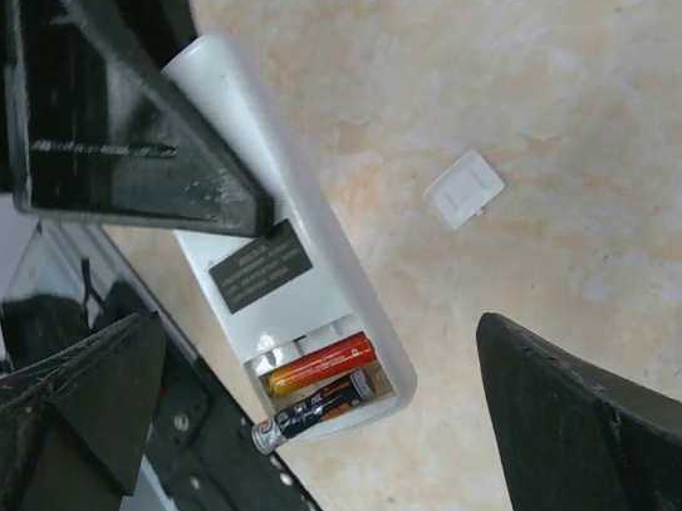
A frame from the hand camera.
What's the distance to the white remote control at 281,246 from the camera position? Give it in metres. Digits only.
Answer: 0.166
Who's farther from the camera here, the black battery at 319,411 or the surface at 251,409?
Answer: surface at 251,409
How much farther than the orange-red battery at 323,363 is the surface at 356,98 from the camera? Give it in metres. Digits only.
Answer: 0.271
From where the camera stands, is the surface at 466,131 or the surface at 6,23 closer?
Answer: surface at 6,23
